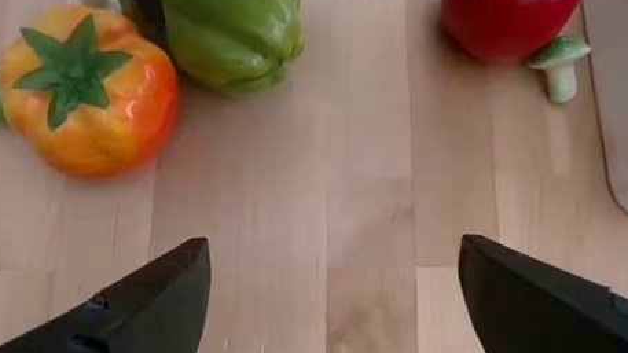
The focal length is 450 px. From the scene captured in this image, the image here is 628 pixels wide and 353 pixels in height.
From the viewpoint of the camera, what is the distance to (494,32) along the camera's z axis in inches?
9.51

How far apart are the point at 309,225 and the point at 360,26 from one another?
124 millimetres

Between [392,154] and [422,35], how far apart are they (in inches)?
3.11

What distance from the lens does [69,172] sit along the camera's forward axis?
0.658 feet

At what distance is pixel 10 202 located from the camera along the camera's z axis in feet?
0.742

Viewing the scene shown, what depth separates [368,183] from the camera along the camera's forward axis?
25.1cm

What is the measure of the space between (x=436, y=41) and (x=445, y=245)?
4.80 inches

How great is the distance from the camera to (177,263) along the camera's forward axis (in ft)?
0.294

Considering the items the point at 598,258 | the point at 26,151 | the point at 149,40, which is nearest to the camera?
the point at 149,40

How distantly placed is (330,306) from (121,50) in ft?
0.519

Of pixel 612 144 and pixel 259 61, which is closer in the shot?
pixel 259 61

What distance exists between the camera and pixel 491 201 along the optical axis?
257 millimetres

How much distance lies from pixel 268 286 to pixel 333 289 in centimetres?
3.4

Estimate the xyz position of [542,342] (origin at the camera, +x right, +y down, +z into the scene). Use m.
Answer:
(0.039, 0.028, 0.078)

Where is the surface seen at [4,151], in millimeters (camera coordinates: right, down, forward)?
(-167, -13, 232)

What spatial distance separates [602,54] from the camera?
273 mm

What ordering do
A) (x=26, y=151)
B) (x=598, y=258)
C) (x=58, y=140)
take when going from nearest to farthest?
(x=58, y=140) < (x=26, y=151) < (x=598, y=258)

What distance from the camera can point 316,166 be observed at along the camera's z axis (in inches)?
9.84

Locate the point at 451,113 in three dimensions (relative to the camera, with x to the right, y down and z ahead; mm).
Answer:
(79, -36, 267)

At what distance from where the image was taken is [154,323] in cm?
7.5

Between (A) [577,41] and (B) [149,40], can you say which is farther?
(A) [577,41]

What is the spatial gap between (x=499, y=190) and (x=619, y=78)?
0.291 feet

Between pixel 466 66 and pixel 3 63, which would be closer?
pixel 3 63
